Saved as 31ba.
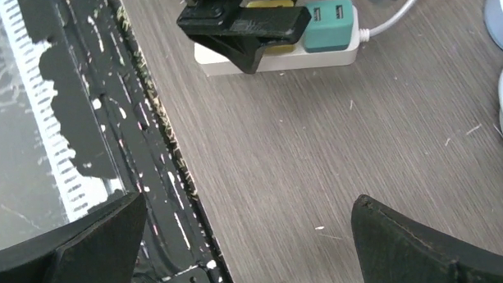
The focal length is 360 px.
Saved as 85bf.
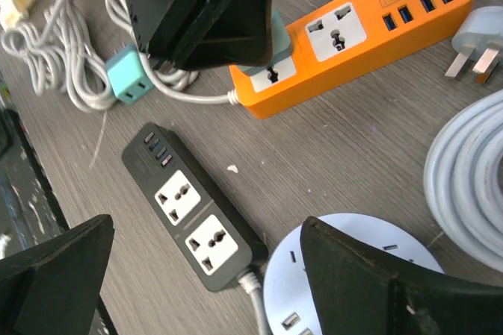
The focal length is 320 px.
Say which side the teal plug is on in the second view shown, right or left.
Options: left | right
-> left
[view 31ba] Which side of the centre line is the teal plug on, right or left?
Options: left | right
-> right
